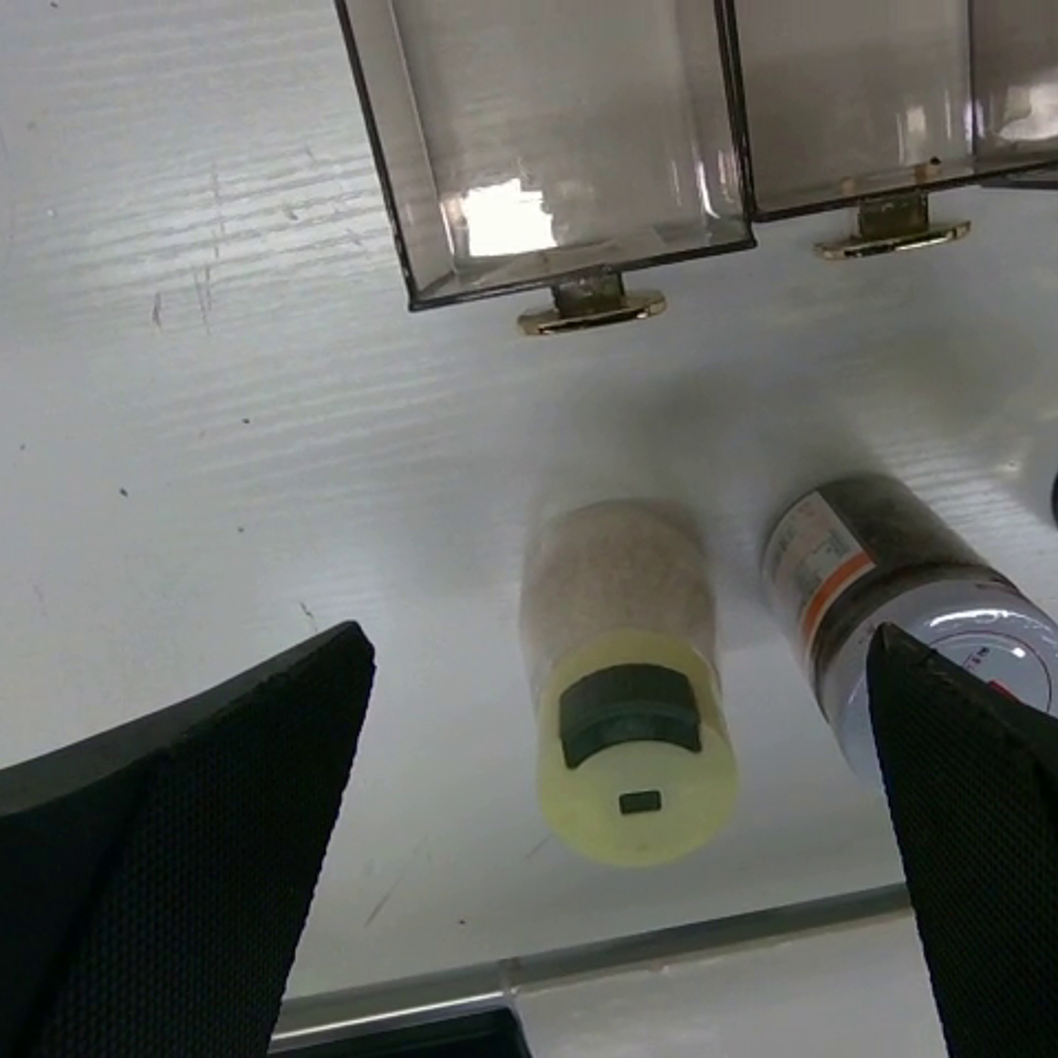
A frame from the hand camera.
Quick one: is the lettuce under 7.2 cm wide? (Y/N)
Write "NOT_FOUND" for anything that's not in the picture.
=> NOT_FOUND
At which pixel can you see a yellow-capped bottle, and how far away, in centimetres? Write "NOT_FOUND" for anything that's not in the picture.
=> [627, 704], 19.3 cm
